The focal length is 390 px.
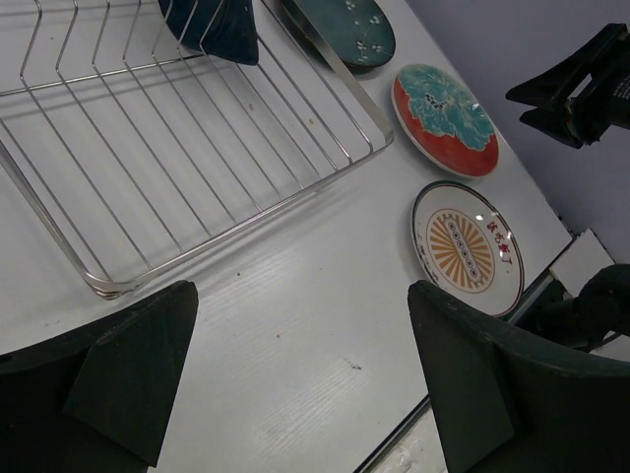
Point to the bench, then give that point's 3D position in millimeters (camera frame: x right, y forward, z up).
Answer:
(295, 326), at (-21, 372, -81)

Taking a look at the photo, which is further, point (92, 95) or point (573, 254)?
point (573, 254)

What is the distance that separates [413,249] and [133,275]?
32.1 cm

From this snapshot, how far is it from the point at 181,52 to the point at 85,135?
16.0cm

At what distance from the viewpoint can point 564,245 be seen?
25.88 inches

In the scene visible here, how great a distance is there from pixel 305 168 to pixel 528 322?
36.8 cm

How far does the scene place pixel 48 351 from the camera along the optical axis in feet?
0.257

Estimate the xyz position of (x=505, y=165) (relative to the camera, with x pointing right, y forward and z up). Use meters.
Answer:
(0.328, 0.670, 0.135)

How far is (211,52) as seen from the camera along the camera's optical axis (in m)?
0.413

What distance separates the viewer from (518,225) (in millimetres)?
614

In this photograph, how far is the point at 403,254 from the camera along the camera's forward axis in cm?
47.4

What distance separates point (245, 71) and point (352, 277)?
0.284 meters

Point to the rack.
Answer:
(246, 218)

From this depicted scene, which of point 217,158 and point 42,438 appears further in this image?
point 217,158

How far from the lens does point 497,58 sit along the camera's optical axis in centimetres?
72.0

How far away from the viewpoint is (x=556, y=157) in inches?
27.95

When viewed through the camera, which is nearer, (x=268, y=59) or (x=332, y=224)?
(x=332, y=224)

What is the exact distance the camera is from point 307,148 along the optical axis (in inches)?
18.52

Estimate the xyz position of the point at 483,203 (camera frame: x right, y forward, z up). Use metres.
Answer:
(0.245, 0.566, 0.057)
